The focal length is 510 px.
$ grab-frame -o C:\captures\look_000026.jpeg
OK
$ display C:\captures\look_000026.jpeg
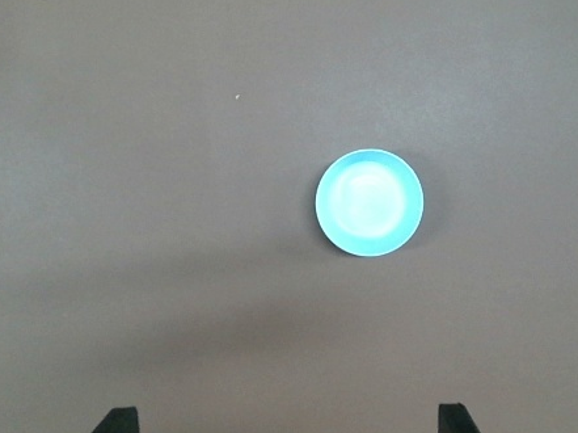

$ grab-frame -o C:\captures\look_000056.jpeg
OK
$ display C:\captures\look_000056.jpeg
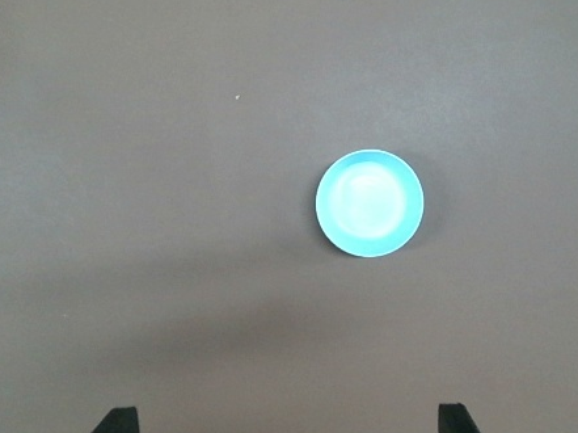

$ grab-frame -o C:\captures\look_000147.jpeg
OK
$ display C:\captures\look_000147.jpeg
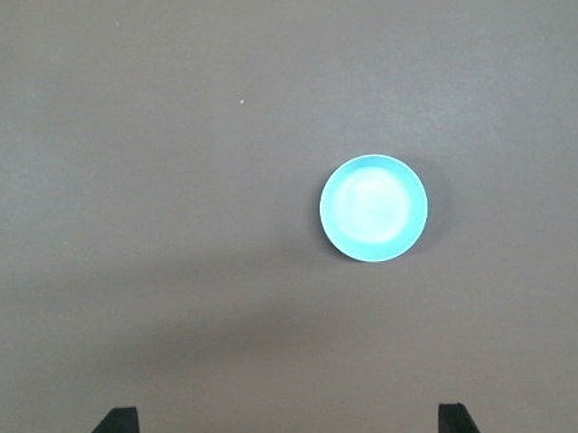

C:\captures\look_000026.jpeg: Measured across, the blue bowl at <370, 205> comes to 12.3 centimetres.
